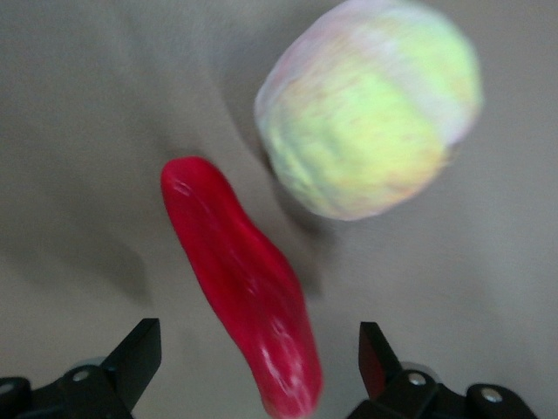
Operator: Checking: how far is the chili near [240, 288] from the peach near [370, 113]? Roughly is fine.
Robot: About 88 mm
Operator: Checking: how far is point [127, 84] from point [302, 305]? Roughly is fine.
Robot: About 125 mm
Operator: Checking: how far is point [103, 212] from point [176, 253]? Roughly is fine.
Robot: About 39 mm
